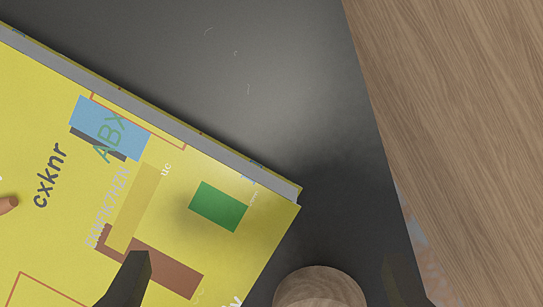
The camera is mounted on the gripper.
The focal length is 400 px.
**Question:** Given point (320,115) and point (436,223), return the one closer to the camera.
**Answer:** point (320,115)

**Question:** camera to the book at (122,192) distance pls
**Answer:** around 7.6in

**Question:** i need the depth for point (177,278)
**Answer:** around 7.9in

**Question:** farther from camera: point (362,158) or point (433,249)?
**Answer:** point (433,249)

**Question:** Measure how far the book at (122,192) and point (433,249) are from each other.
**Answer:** around 32.3in

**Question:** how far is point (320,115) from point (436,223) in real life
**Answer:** around 29.5in

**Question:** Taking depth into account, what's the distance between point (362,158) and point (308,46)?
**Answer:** around 2.4in

